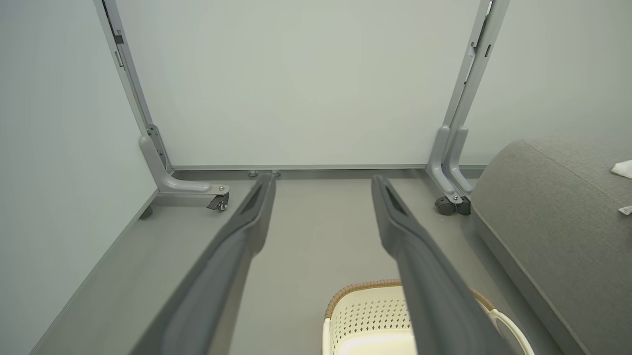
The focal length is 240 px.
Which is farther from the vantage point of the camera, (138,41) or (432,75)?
(432,75)

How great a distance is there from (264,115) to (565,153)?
74.7 centimetres

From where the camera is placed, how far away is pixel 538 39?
681 millimetres

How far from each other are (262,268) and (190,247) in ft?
0.721

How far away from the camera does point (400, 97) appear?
2.502ft

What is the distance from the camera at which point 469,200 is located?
0.775 metres

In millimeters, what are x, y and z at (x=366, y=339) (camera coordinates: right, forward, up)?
(99, 472, -339)

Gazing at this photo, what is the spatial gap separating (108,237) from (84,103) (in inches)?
12.01

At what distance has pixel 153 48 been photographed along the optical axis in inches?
25.01

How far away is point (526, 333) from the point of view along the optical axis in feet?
1.630

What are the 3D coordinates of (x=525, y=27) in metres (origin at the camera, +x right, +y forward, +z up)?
(0.601, 0.662, 0.410)

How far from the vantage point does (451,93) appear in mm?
767

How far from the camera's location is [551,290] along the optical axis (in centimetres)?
43.4

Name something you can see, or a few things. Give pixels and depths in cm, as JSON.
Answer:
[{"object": "basket", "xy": [365, 315], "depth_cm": 46.6}]

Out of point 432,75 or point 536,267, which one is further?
point 432,75

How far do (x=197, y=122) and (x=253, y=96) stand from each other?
7.99 inches

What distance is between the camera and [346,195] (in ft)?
2.852

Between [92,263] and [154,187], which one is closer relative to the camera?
[92,263]
